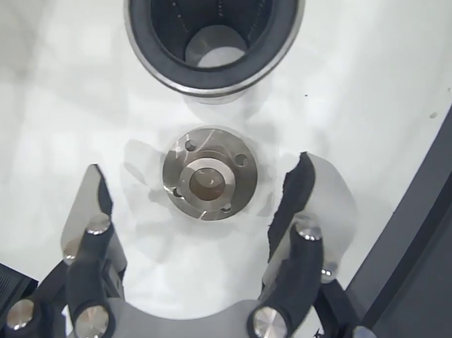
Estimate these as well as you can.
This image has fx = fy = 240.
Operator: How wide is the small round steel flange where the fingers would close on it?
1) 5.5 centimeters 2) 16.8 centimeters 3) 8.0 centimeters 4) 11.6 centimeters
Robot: 1
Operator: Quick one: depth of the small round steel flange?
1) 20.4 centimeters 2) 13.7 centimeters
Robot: 2
